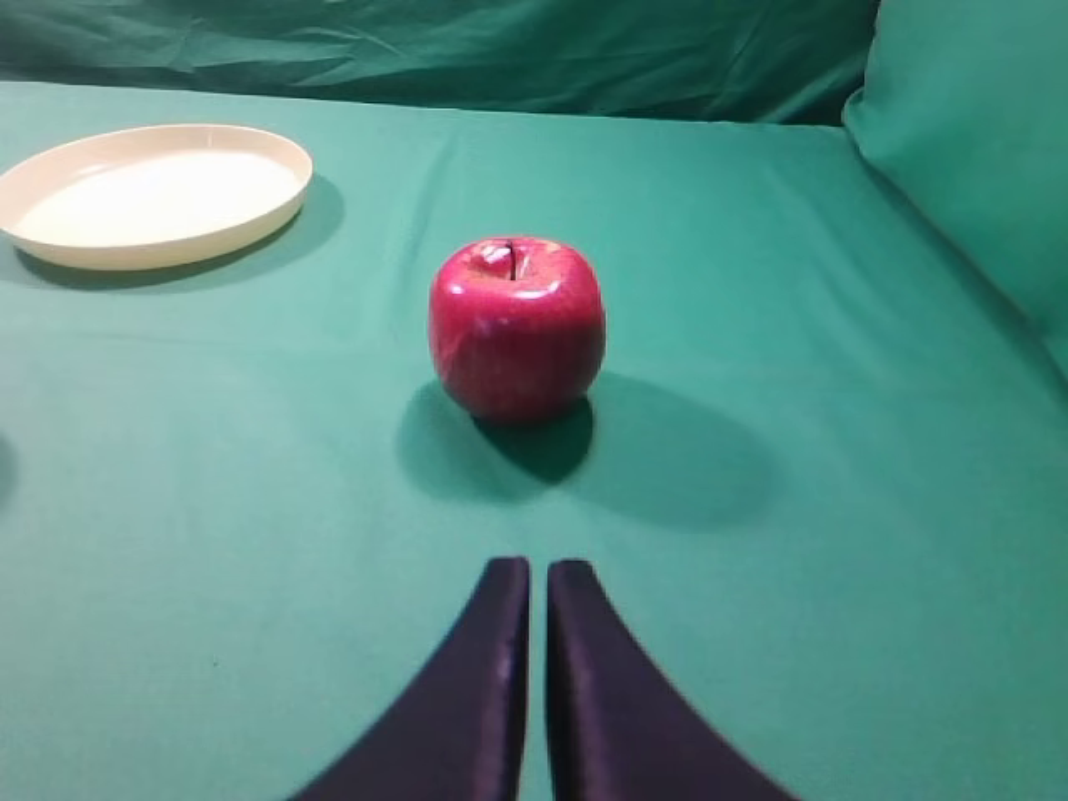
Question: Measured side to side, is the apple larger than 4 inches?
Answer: No

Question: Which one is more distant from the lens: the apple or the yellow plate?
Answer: The yellow plate

